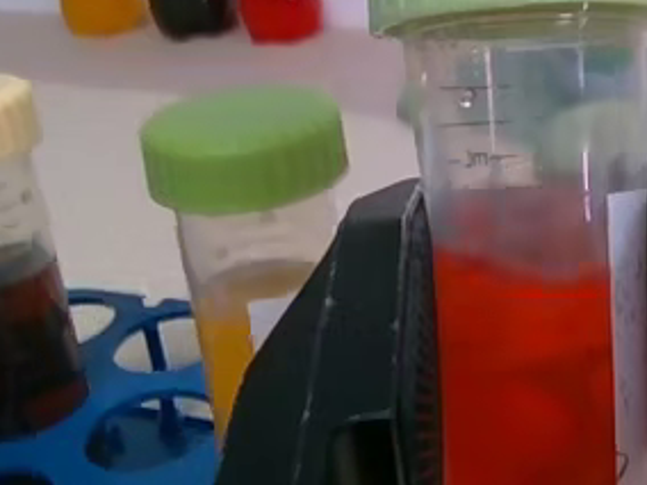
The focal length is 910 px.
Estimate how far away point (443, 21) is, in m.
0.085
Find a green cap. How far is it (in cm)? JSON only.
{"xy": [249, 149], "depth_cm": 14.7}
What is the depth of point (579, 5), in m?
0.081
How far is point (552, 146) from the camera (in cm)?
8.6
